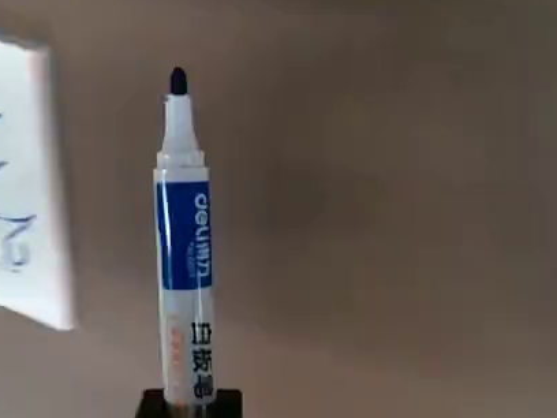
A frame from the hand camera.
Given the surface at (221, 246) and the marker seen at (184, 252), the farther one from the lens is the surface at (221, 246).
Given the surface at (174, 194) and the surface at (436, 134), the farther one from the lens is the surface at (436, 134).
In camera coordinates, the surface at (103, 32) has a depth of two hundred fifty-three millimetres.
